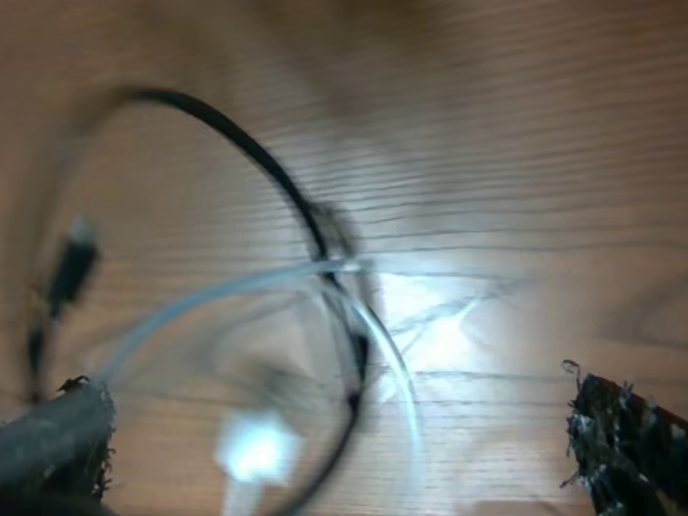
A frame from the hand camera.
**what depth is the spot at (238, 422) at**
30.6 cm.

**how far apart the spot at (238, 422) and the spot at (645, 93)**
That's roughly 28.4 cm.

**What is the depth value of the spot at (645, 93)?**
About 18.6 cm.

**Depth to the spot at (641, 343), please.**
23.7 cm or so.

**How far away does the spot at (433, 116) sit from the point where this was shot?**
That's 20.2 cm.

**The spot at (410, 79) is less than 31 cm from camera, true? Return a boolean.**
true

